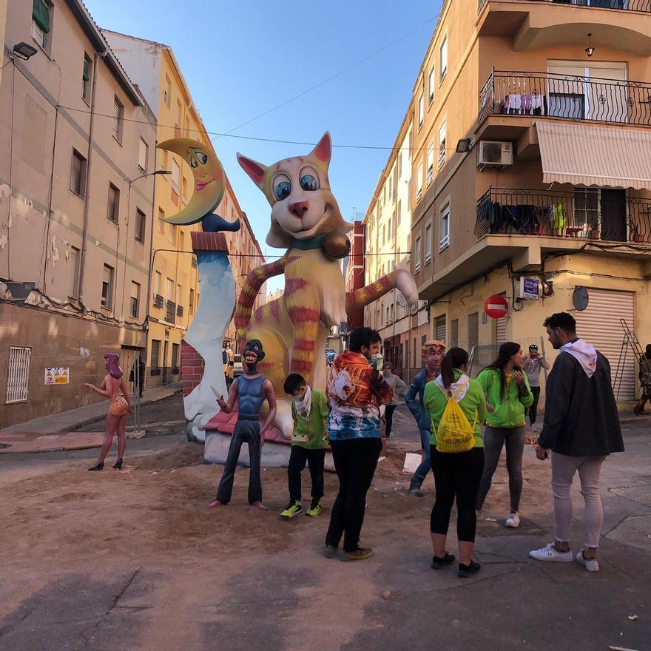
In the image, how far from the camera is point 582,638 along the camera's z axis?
295cm

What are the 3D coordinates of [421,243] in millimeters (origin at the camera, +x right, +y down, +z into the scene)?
(3763, -3240, 22031)

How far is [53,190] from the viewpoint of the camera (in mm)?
14844

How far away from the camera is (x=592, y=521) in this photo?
12.8 feet

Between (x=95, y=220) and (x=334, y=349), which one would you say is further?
(x=334, y=349)

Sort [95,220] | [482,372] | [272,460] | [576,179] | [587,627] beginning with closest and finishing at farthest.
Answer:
[587,627] < [482,372] < [272,460] < [576,179] < [95,220]

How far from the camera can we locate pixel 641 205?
1484 cm

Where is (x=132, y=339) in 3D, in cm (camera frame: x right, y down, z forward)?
(-741, 55, 2148)

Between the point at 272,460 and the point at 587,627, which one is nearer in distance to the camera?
the point at 587,627

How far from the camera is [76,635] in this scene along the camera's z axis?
304 centimetres

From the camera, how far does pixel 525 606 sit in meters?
3.33

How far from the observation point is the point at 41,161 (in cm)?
1416

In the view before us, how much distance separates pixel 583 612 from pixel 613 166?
13166 millimetres

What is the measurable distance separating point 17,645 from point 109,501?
3124 millimetres

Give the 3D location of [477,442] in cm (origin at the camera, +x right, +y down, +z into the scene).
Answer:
(107, 82, 394)

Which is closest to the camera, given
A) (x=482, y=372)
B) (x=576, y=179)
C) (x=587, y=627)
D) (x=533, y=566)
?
(x=587, y=627)

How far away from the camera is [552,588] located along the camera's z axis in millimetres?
3594

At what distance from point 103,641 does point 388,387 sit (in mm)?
2436

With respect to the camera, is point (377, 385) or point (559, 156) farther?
point (559, 156)

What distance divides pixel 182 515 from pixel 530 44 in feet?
49.2

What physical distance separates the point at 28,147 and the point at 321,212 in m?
9.89

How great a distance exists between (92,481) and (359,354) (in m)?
4.42

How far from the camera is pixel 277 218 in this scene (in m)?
7.34
